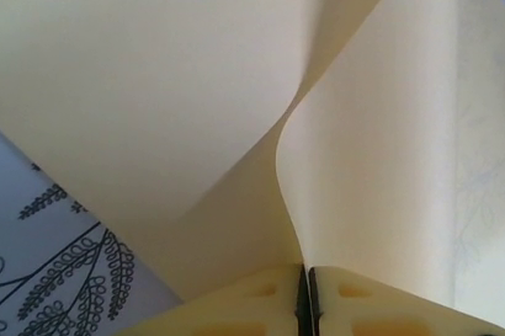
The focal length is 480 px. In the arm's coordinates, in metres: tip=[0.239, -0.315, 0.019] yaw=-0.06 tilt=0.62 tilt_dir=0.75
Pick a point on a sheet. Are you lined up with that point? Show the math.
Sheet: pixel (148, 0)
Going straight down, the gripper lands at: (299, 279)
Gap right in the picture: about -0.029 m
Gap up in the picture: about 0.054 m
Picture right, in the arm's axes = (cos(yaw), sin(yaw)) = (cos(-0.06), sin(-0.06)) = (0.998, -0.060)
Picture up, in the arm's axes = (-sin(yaw), cos(yaw)) = (0.060, 0.998)
Move = gap right * picture right + gap up * picture up = -0.029 * (0.998, -0.060) + 0.054 * (0.060, 0.998) = (-0.026, 0.056) m
Goal = tip + move = (0.239, -0.315) + (-0.026, 0.056) = (0.213, -0.259) m
Distance to move = sqrt((-0.026)^2 + 0.056^2) = 0.062 m
Lined up (within 0.02 m)? 0.062 >= 0.02, so no
